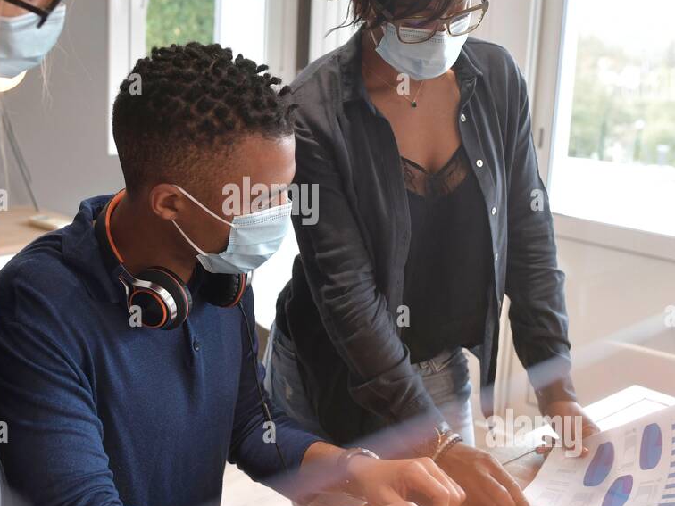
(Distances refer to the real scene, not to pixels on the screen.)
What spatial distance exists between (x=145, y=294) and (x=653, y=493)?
27.3 inches

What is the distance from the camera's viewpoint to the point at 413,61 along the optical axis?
4.67 feet

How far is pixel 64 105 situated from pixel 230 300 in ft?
5.97

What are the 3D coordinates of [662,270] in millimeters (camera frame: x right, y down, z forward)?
(950, 52, 2707)

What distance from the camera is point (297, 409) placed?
5.11 ft

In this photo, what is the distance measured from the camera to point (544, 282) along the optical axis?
158 cm

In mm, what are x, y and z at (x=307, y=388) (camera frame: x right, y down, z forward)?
(-53, 234, 1546)

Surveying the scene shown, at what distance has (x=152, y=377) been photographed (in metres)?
1.14

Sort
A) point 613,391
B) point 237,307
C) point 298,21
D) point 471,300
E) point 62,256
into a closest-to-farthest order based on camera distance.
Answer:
point 62,256 < point 237,307 < point 471,300 < point 613,391 < point 298,21

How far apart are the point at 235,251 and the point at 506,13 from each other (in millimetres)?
1976

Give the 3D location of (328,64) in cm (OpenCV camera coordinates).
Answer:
(-2, -31, 145)

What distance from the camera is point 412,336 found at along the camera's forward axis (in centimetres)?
153

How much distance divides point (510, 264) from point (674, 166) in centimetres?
139

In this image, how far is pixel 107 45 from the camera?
282 centimetres

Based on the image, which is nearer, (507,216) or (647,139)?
(507,216)

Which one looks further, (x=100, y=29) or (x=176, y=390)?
(x=100, y=29)

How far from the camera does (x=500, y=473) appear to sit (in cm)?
122

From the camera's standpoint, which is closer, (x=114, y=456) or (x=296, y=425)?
(x=114, y=456)

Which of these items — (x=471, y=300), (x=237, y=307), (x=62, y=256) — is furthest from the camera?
(x=471, y=300)

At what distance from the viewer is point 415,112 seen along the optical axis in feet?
4.97

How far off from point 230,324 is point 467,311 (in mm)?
457

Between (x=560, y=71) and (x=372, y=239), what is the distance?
1.69 meters

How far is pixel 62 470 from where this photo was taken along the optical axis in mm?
986
